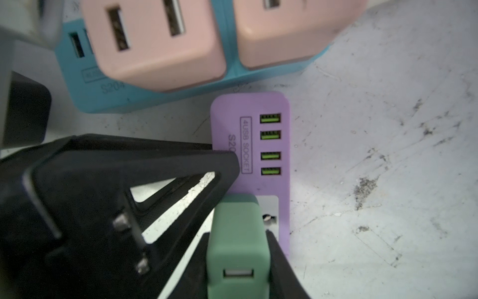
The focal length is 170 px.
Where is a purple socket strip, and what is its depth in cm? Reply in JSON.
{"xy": [244, 135], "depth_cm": 10.5}
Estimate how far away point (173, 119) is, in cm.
13.4
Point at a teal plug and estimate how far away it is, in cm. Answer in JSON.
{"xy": [238, 257], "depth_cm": 6.7}
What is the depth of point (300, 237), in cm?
14.9
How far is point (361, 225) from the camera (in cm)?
14.5
